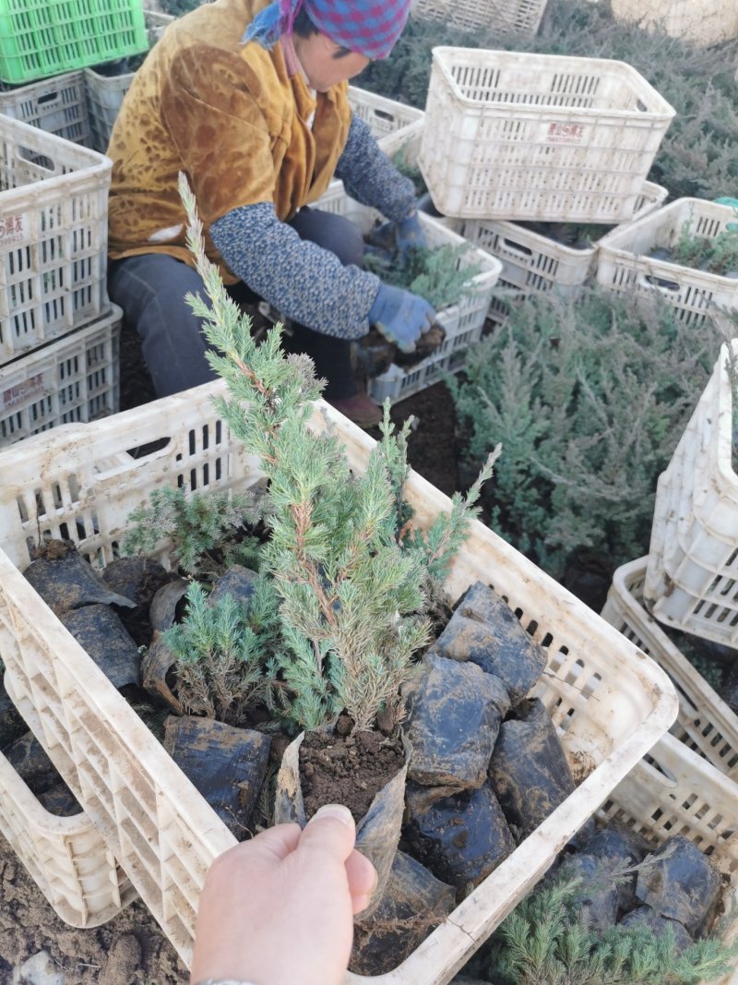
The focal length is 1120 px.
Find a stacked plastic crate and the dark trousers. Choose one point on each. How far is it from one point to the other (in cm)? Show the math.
Stacked plastic crate: pixel (541, 160), depth ≈ 276.6 cm
Dark trousers: pixel (184, 332), depth ≈ 214.8 cm
Difference in the image plane ≈ 92.8 cm
Depth difference = 276.6 - 214.8 = 61.8 cm
Total distance = √(difference in the image plane² + depth difference²) = √(92.8² + 61.8²) = 111.5 cm
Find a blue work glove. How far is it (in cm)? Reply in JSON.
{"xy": [400, 317], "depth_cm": 220.8}
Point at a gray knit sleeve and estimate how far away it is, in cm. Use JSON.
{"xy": [294, 273], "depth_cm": 213.8}
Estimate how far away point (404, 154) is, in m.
3.04
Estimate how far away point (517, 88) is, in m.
3.08
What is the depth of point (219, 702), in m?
1.60
